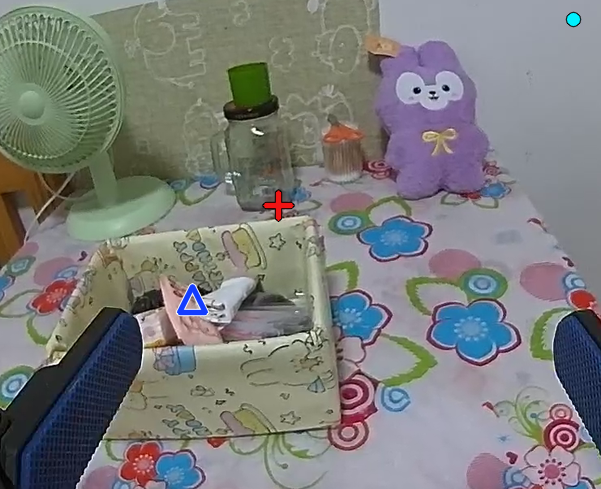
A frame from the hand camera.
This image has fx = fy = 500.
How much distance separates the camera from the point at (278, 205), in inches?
~25.7 in
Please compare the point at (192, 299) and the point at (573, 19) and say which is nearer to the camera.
The point at (192, 299)
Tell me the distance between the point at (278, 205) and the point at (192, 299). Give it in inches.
~11.8 in
